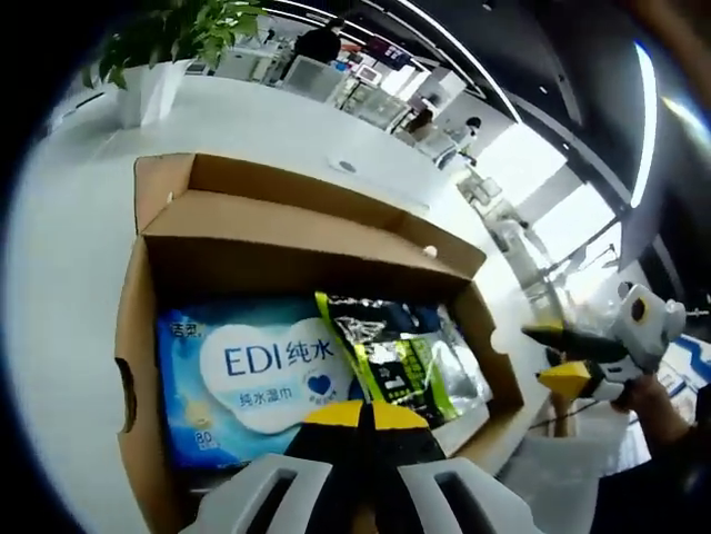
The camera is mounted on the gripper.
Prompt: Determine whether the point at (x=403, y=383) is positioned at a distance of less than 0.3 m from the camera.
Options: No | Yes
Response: Yes

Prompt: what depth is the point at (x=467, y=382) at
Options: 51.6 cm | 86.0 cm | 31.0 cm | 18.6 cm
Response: 18.6 cm

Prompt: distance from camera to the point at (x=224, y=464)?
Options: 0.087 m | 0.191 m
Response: 0.087 m

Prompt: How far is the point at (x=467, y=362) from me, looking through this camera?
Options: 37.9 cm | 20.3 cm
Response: 20.3 cm

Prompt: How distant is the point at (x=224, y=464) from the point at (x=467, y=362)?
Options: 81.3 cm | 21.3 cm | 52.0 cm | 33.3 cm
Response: 21.3 cm

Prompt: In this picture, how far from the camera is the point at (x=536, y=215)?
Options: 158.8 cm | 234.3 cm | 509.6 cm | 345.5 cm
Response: 345.5 cm

